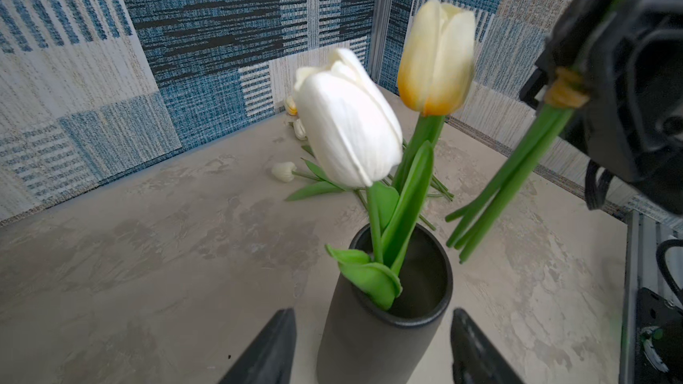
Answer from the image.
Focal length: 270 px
Input: How much should the hand move in the plane at right angles to the fingers to point right at the cream tulip at x=437, y=56? In inches, please. Format: JSON Positive means right and up.
Output: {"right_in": 1.2, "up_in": 3.0}
Input: How much should the hand move in the plane at right angles to the fingers to point right at the dark grey cylindrical vase at x=375, y=342? In inches, please. Format: JSON Count right and up as positive.
Output: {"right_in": 0.2, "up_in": -2.8}
Input: how far do I still have to push forward to be even with the dark grey cylindrical vase at x=375, y=342
In inches, please. Format: JSON
Output: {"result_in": 1.6}
